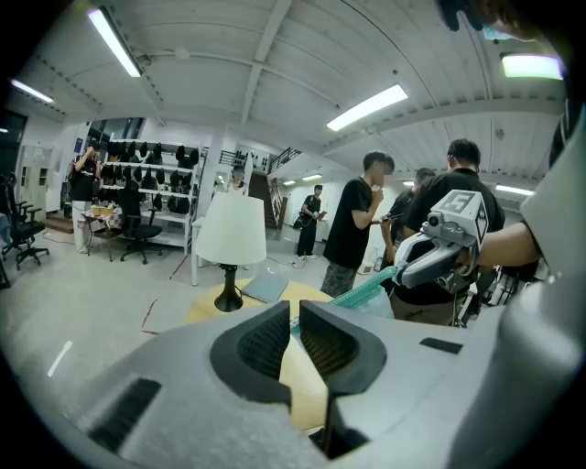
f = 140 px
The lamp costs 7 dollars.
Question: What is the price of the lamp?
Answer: 7 dollars.

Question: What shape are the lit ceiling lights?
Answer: Long rectangles.

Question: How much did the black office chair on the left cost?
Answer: Can't tell from the photo.

Question: How far is the spot at (371, 284) from where the picture was taken?
Answer: 0.17m

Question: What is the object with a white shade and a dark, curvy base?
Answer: It is a table lamp.

